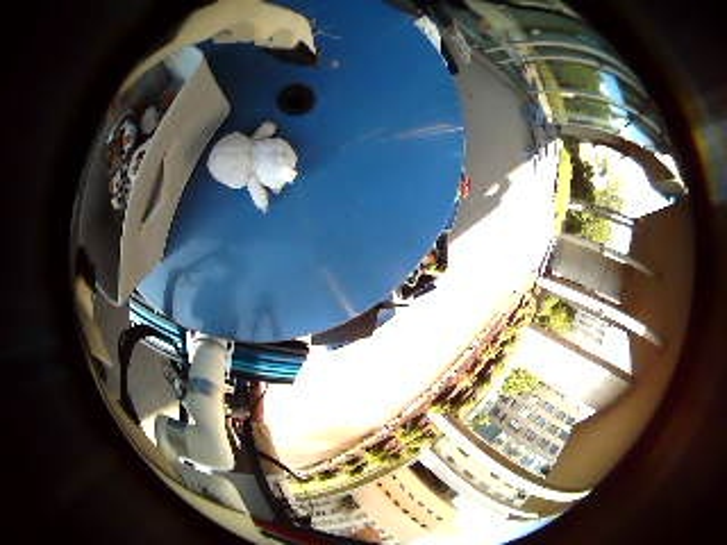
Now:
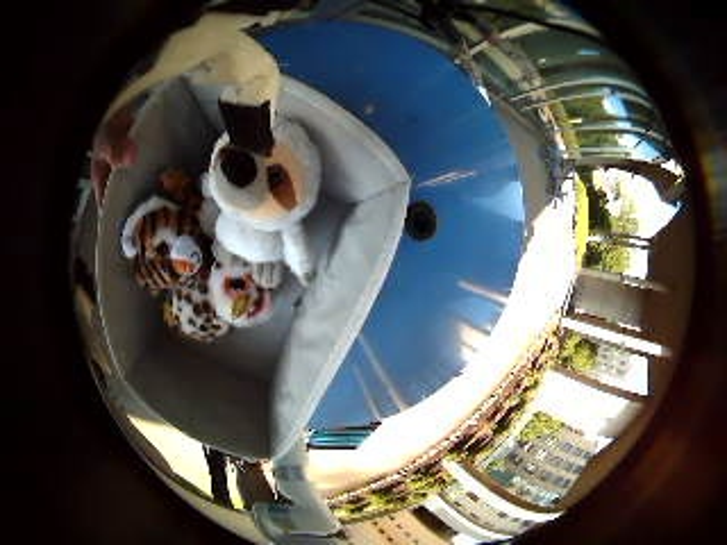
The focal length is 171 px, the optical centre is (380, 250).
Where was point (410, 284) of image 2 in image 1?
hidden
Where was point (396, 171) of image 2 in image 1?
moved
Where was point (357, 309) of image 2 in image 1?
moved
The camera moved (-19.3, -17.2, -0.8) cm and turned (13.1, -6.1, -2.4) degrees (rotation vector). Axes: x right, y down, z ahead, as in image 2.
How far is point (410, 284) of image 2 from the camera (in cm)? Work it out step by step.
In image 1: hidden, so can't triangulate
Depth by eye ≈ 32.1 cm
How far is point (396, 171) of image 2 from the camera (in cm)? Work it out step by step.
In image 1: it moved, so can't triangulate
Depth by eye ≈ 10.4 cm
